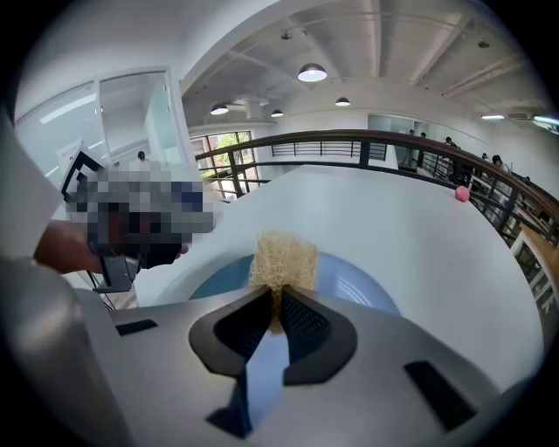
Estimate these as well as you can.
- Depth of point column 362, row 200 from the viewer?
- ~379 millimeters
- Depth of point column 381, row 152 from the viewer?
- ~4599 millimeters
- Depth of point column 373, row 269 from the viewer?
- ~182 millimeters
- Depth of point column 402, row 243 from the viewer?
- ~213 millimeters
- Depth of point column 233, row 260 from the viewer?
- ~238 millimeters
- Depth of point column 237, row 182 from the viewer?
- ~1588 millimeters
